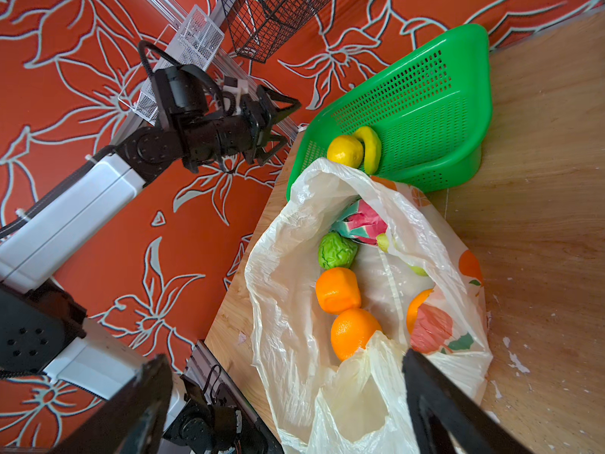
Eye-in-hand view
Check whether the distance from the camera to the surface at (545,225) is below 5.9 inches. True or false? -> False
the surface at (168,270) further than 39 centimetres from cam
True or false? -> True
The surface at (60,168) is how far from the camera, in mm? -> Looks like 541 millimetres.
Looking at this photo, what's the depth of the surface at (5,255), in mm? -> Depth: 262 millimetres.
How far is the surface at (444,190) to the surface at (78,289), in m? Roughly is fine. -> 0.79 metres
